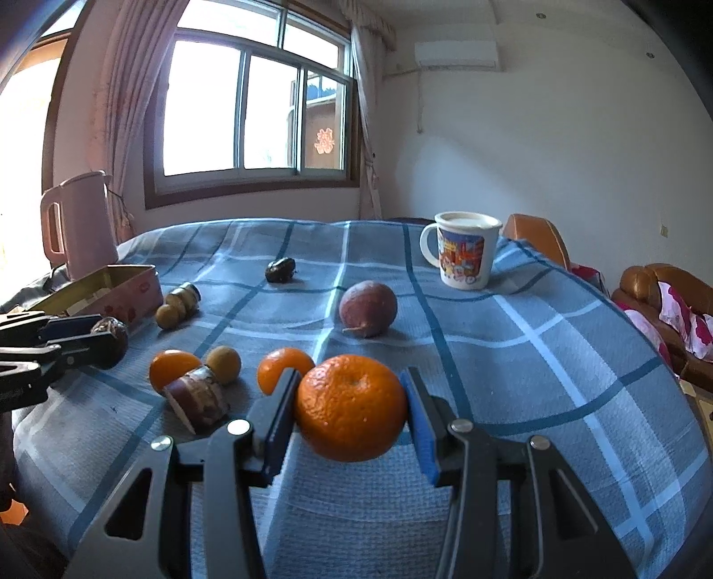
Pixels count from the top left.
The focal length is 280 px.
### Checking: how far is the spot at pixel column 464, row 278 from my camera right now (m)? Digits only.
0.352

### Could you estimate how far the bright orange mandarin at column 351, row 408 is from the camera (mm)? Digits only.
87

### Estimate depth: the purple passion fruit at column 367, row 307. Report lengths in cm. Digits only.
22.3

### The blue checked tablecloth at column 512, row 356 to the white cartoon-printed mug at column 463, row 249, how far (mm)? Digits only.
169

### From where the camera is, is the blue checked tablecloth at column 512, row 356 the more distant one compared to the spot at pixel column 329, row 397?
Yes.

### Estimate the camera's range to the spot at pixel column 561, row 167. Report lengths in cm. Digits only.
152.4

